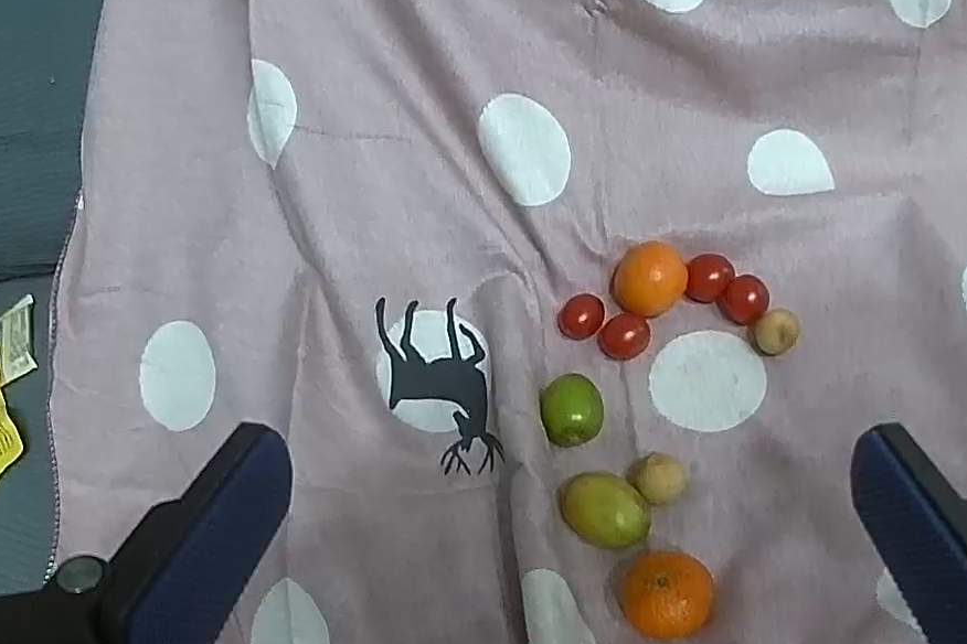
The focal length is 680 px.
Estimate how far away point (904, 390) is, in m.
0.354
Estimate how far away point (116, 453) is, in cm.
34.2
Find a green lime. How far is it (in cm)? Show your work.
Location: (567, 400)
Endpoints: (564, 375), (579, 444)
Span in pixels = √((579 − 564)² + (444 − 375)²) = 71 px
Real span ≈ 3.8 cm
Depth = focal length × real span / span in pixels = 680 × 3.8 / 71 = 36.4 cm
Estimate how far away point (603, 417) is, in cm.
37.1
